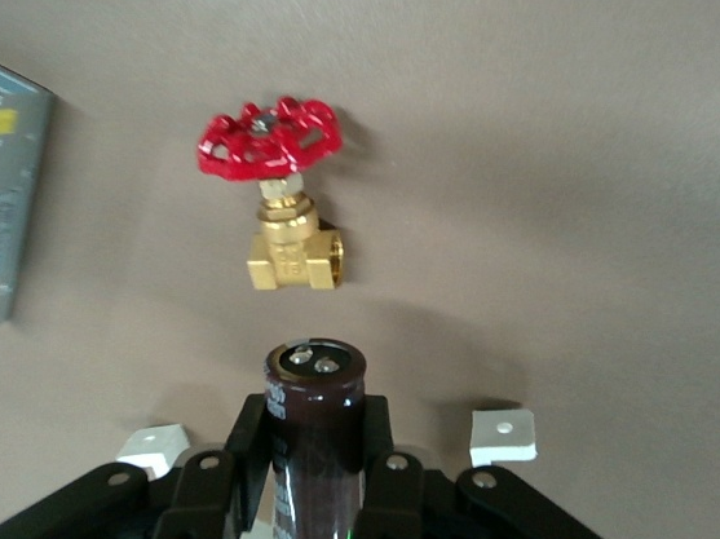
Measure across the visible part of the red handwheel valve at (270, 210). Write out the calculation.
True size ≈ 7.0 cm
Edge pixels: (269, 108), (271, 289)
Size in pixels = √((271 − 269)² + (289 − 108)²) = 181 px
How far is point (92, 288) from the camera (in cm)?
24.9
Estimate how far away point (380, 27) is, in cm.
18.4
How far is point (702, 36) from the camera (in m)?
0.165
